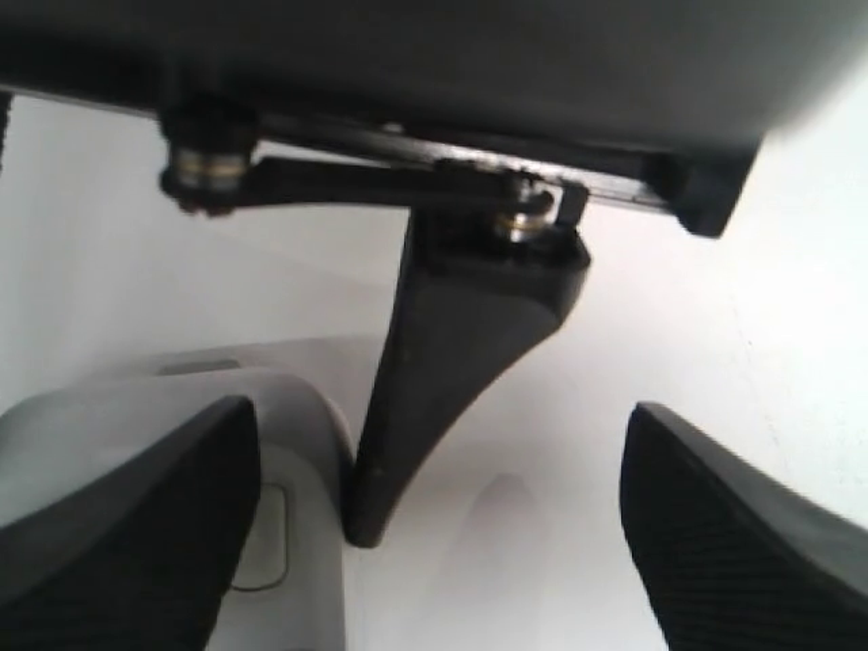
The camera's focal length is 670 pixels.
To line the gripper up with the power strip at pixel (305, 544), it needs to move 0.9 inches to the left.
